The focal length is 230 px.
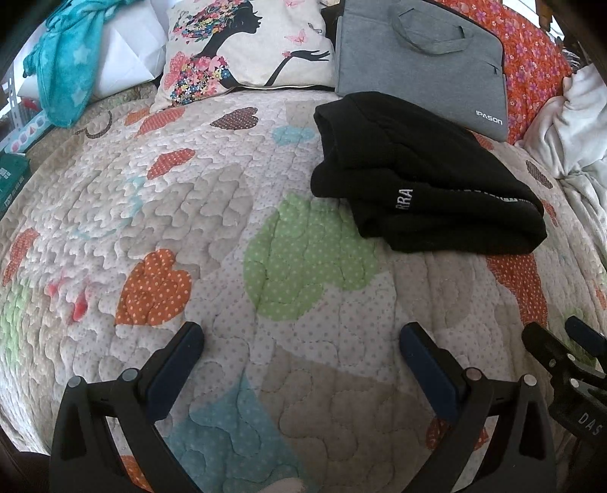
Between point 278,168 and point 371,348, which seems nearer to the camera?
point 371,348

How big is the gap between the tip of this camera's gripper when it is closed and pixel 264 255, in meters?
0.042

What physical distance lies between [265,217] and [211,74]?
34.6 centimetres

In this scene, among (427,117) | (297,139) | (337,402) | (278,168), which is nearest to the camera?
(337,402)

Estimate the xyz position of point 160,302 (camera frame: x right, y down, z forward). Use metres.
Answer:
(-0.082, 0.027, 0.115)

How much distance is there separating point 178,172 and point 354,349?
22.3cm

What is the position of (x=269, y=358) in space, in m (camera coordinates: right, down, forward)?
(-0.015, 0.048, 0.100)

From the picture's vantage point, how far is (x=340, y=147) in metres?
0.130

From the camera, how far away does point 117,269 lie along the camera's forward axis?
0.127 meters

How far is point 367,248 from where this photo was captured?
0.455ft

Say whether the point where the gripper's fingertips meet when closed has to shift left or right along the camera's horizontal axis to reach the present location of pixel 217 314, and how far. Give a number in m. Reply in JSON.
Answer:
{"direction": "left", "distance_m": 0.044}

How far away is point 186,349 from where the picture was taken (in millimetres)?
86

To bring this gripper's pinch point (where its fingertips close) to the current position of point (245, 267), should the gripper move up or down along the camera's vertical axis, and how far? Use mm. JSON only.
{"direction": "up", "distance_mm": 28}

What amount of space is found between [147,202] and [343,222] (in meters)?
0.171

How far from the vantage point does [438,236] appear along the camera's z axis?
0.128m

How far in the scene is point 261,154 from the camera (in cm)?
21.8

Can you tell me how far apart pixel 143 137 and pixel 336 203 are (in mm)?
321

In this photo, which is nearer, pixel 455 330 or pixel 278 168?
pixel 455 330

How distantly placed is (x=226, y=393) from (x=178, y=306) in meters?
0.055

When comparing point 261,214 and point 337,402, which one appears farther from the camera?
point 261,214

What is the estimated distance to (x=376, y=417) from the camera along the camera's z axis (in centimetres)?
8.1

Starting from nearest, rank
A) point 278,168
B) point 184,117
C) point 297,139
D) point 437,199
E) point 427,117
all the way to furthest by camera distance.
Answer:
1. point 437,199
2. point 427,117
3. point 278,168
4. point 297,139
5. point 184,117

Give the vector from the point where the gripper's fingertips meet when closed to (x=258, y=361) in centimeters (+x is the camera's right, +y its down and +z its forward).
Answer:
(-2.0, 1.5, -3.2)

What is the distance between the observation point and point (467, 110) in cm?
29.0

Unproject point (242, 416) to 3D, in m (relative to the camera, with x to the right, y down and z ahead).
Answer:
(-0.026, 0.071, 0.082)

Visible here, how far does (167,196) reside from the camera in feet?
0.590

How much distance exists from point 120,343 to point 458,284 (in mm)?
202
